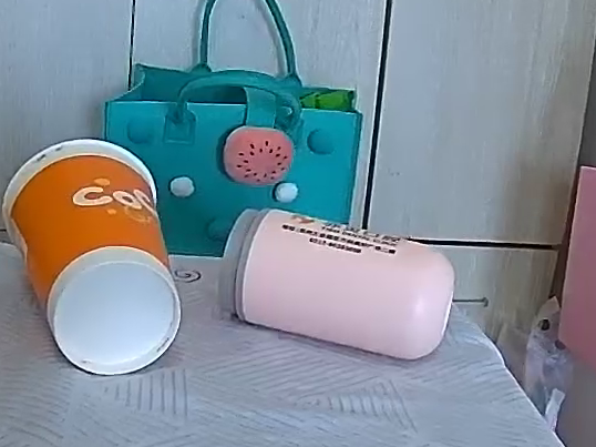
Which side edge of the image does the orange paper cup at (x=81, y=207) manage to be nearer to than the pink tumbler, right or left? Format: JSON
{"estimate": "left"}

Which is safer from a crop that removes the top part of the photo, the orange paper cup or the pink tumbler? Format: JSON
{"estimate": "the pink tumbler"}

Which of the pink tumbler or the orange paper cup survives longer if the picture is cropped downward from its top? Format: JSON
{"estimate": "the pink tumbler"}

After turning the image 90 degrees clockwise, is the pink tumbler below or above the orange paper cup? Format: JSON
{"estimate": "below"}

